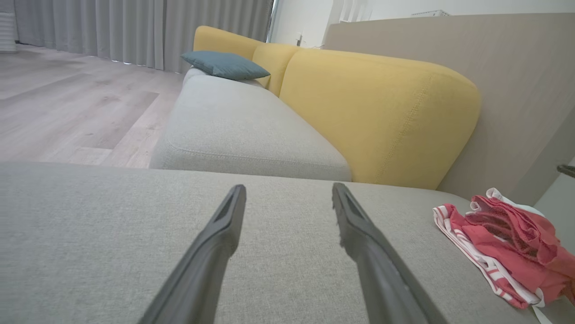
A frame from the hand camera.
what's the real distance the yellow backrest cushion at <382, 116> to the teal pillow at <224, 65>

About 119.5 centimetres.

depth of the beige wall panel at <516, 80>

About 59.8 centimetres.

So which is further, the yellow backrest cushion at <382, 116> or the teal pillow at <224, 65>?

The teal pillow.

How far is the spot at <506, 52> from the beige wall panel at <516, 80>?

About 9.8 centimetres.

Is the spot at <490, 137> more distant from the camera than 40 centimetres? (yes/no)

Yes.

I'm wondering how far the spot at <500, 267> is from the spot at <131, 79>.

About 283.1 centimetres.

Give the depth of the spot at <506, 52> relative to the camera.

About 62.1 centimetres.

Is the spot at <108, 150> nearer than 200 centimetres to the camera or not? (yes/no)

Yes.

